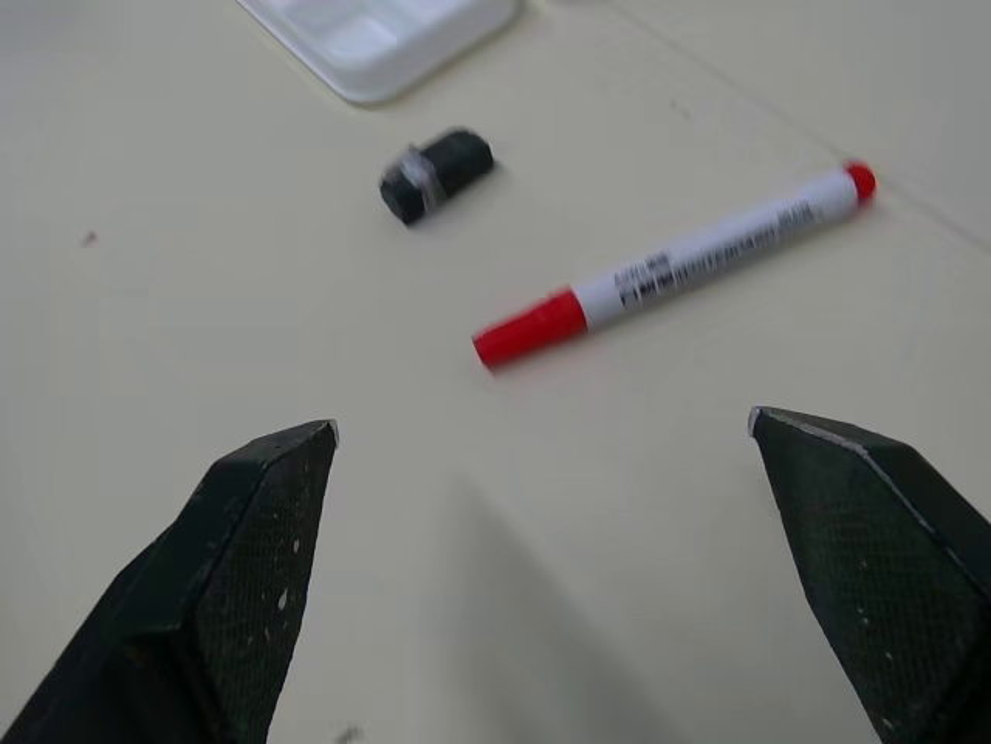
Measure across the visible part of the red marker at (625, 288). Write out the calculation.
Physical span ≈ 13.3 cm
Edges: (479, 353), (873, 180)
Apparent span = √((873 - 479)² + (353 - 180)²) = 430 px
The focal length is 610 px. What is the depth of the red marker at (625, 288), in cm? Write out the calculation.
Distance from the camera = focal length × physical span / apparent span = 610 × 13.3 / 430 = 18.9 cm
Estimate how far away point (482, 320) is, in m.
0.194
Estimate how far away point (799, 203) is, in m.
0.181
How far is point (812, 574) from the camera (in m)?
0.084
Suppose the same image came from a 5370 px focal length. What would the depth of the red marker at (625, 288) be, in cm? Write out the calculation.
Distance from the camera = focal length × physical span / apparent span = 5370 × 13.3 / 430 = 166.1 cm
